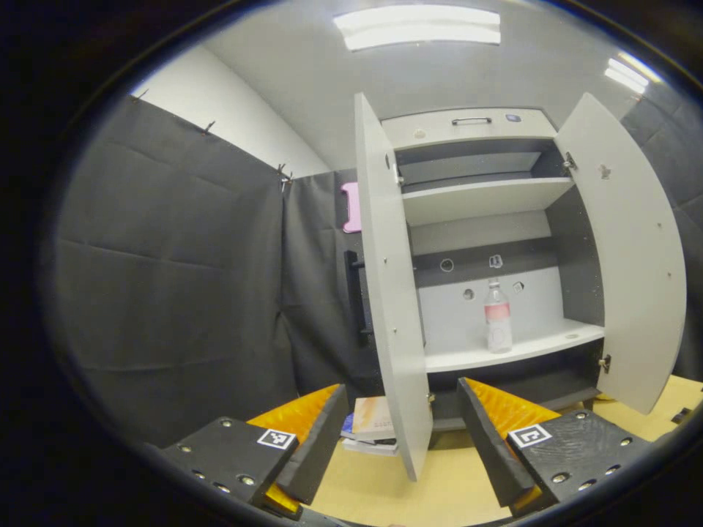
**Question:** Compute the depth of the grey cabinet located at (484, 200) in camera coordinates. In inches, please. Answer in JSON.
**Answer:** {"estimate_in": 24.5}

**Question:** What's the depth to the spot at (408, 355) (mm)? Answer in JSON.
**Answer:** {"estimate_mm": 342}

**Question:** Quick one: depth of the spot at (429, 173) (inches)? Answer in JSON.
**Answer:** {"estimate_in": 31.2}

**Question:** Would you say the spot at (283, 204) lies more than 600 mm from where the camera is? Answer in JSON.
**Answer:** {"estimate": true}

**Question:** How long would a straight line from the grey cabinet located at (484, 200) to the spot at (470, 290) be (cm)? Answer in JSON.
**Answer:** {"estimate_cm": 36.1}

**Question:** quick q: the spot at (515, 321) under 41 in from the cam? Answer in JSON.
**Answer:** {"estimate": true}

